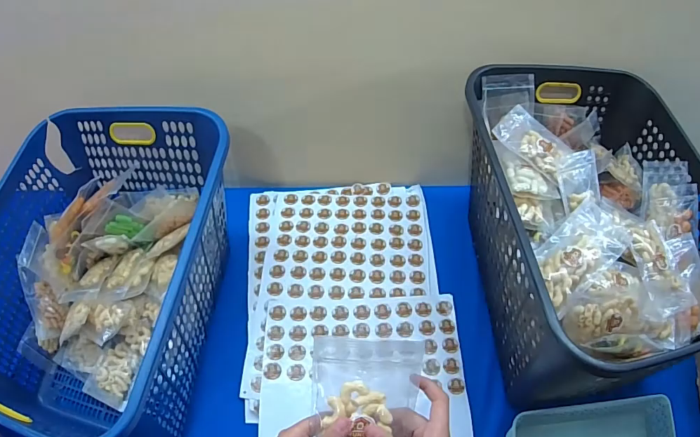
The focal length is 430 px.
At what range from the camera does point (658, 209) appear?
637 mm

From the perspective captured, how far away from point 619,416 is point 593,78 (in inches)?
24.76

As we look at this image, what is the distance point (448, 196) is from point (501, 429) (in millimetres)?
525

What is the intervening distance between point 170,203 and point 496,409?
27.17 inches

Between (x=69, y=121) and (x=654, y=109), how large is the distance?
1.15m

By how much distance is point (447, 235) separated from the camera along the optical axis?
2.939ft

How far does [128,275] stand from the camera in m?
0.73

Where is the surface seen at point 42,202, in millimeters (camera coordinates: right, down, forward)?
(-597, -23, 685)

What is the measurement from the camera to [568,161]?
0.63 metres

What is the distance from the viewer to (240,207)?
3.136 ft

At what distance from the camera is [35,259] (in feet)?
2.11

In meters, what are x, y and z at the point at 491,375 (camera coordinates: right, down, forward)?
(0.255, 0.280, 0.704)

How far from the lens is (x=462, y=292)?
32.19 inches

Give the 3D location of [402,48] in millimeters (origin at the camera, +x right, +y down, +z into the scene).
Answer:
(107, -332, 798)

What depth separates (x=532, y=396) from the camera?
0.60m

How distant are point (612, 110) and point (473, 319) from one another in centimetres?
52.3

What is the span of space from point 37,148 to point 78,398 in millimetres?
482

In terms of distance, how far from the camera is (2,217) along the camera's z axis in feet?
1.92
